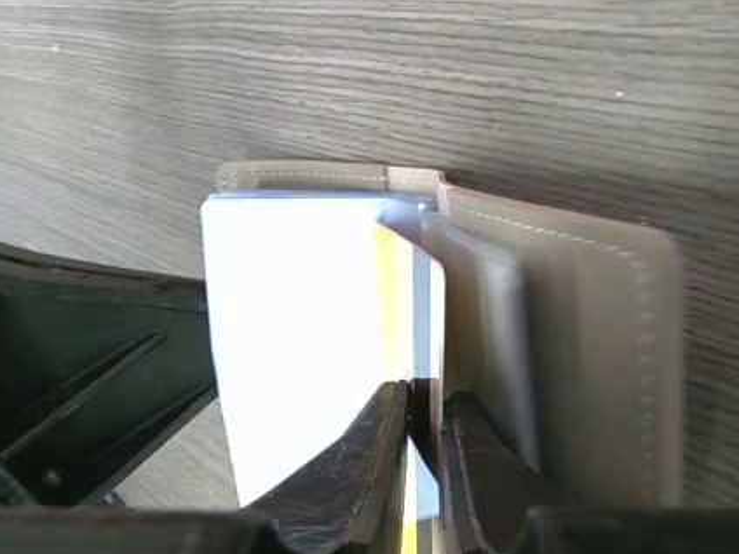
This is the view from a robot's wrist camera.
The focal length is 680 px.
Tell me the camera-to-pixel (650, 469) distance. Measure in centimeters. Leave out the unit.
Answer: 13.3
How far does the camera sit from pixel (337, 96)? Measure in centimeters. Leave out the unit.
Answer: 17.7
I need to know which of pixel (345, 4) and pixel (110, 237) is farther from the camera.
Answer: pixel (110, 237)
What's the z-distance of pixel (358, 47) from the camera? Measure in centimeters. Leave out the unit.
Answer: 16.8
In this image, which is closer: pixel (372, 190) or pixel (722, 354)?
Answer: pixel (722, 354)
